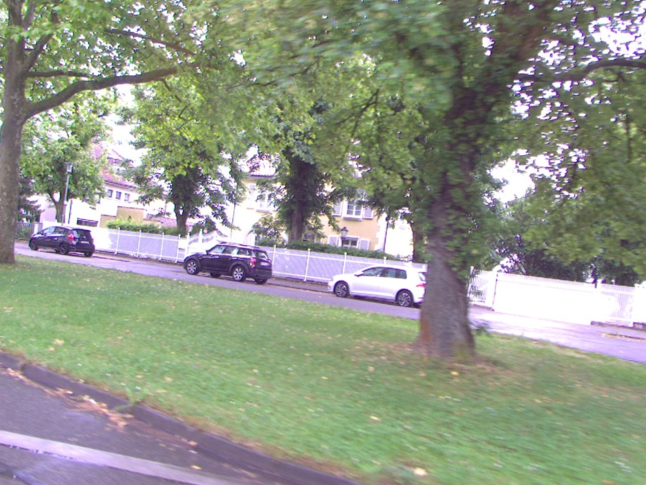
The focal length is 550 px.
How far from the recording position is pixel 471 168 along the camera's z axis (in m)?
7.73

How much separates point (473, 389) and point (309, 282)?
21.3 meters

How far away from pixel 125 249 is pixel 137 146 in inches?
250

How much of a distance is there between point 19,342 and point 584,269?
1283 inches

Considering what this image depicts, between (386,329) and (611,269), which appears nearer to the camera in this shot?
(386,329)

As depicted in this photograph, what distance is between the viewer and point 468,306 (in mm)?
7762

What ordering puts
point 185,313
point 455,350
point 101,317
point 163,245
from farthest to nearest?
point 163,245 > point 185,313 > point 101,317 > point 455,350

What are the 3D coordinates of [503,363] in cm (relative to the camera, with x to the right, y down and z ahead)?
(264, 170, 785)

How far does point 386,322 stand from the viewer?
12567 mm

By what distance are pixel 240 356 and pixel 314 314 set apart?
4776mm

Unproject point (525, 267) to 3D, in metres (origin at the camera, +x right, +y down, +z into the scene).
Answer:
(13.11, 1.54, 34.99)

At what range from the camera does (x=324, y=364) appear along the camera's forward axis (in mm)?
7210

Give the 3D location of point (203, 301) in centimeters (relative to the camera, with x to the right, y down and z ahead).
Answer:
(-268, 128, 1231)

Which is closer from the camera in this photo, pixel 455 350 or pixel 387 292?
pixel 455 350

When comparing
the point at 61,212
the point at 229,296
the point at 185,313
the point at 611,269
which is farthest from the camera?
the point at 61,212

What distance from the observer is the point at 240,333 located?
8.92 m

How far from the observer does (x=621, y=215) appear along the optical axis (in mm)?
9061

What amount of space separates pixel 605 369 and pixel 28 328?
30.0 feet

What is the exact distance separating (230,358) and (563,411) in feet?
13.5

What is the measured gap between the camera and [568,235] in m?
11.4

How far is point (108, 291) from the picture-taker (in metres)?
12.8

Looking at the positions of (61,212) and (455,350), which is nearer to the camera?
(455,350)

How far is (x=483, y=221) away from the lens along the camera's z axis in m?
8.13
